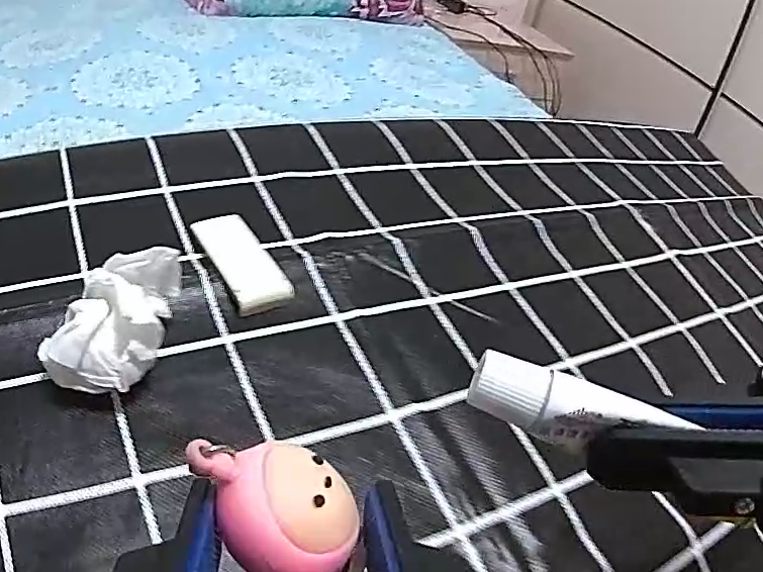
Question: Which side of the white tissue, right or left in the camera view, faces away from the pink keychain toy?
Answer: left

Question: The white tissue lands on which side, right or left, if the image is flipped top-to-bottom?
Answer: left

